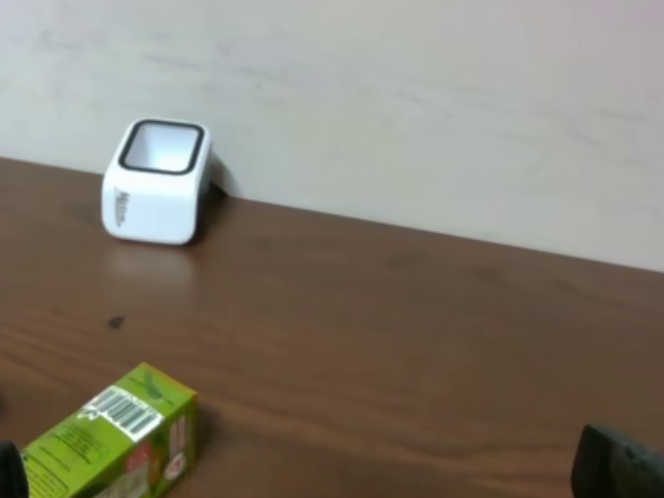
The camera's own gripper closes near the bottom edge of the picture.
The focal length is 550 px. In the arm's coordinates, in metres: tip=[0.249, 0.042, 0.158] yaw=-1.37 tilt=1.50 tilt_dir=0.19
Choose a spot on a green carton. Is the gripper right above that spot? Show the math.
Green carton: pixel (99, 470)
Going straight down, the gripper lands: below the picture
Gap right in the picture ≈ -0.067 m
Gap up in the picture ≈ 0.088 m
Picture right, in the arm's axes = (cos(yaw), sin(yaw)) = (cos(-1.37), sin(-1.37)) = (0.199, -0.980)
Picture up, in the arm's axes = (-sin(yaw), cos(yaw)) = (0.980, 0.199)
Move = gap right × picture right + gap up × picture up = -0.067 × (0.199, -0.980) + 0.088 × (0.980, 0.199) = (0.073, 0.083) m
New position = tip + move = (0.249, 0.042) + (0.073, 0.083) = (0.322, 0.125) m
Length of the move = √(0.073² + 0.083²) = 0.111 m
Lined up (within 0.02 m)? 0.111 ≥ 0.02, so no
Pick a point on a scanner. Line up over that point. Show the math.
Scanner: pixel (156, 181)
Going straight down, the gripper lands: below the picture
Gap right in the picture ≈ -0.110 m
Gap up in the picture ≈ 0.394 m
Picture right, in the arm's axes = (cos(yaw), sin(yaw)) = (cos(-1.37), sin(-1.37)) = (0.199, -0.980)
Picture up, in the arm's axes = (-sin(yaw), cos(yaw)) = (0.980, 0.199)
Move = gap right × picture right + gap up × picture up = -0.110 × (0.199, -0.980) + 0.394 × (0.980, 0.199) = (0.364, 0.186) m
New position = tip + move = (0.249, 0.042) + (0.364, 0.186) = (0.613, 0.228) m
Length of the move = √(0.364² + 0.186²) = 0.409 m
Lined up before the move (within 0.02 m)? 0.409 ≥ 0.02, so no
